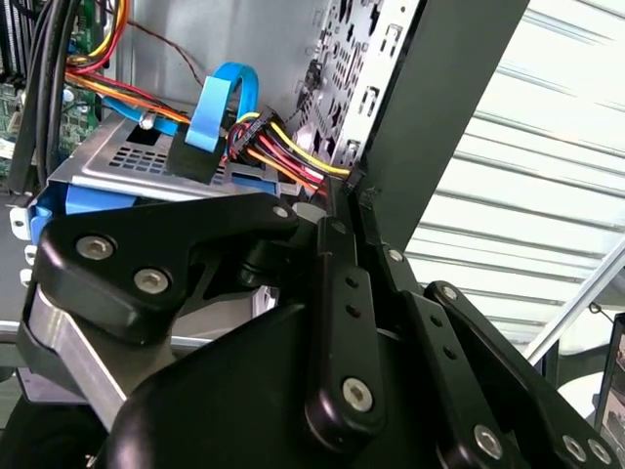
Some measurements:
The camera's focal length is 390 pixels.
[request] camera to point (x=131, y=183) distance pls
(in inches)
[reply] 7.2 inches, roughly.
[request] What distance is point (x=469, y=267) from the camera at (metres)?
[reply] Estimated at 0.445 metres.
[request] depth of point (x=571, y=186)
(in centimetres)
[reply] I'd say 39.2 centimetres.
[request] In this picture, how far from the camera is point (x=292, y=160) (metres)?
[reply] Estimated at 0.167 metres.
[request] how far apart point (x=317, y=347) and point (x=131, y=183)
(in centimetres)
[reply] Around 14.7 centimetres.
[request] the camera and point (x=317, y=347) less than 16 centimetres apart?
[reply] yes
